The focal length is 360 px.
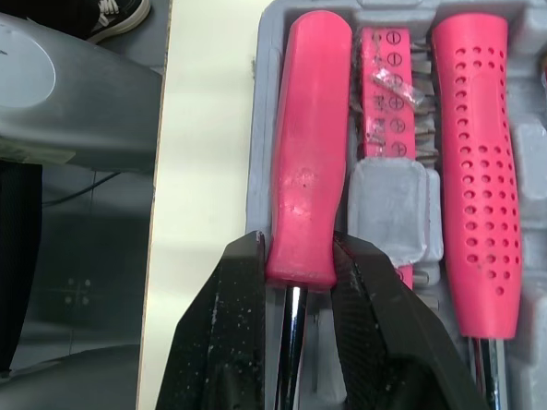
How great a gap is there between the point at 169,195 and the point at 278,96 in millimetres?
54

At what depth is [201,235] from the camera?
13.1 cm

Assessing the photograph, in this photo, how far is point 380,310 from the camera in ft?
0.21

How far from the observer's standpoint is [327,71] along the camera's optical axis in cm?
10.6

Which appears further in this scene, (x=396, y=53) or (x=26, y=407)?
(x=26, y=407)

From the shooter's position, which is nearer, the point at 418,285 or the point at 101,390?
the point at 418,285

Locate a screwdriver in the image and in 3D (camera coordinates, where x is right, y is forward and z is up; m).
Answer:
(306, 147), at (0.009, 0.100, 0.016)

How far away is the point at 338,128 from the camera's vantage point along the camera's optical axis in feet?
0.34

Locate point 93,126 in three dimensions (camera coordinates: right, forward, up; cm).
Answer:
(-13.0, 25.8, 5.7)

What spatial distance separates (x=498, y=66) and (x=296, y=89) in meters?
0.06

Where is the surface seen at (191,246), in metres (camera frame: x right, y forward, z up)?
(-0.030, 0.131, -0.015)

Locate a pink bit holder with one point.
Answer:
(387, 92)

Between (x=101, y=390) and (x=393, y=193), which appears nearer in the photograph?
(x=393, y=193)

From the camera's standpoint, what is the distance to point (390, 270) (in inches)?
2.98

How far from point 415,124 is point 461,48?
0.087 feet

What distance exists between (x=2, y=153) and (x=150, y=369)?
0.20 m

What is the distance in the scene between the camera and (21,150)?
9.28 inches

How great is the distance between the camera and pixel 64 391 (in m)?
0.22

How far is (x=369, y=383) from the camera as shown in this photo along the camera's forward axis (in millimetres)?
62
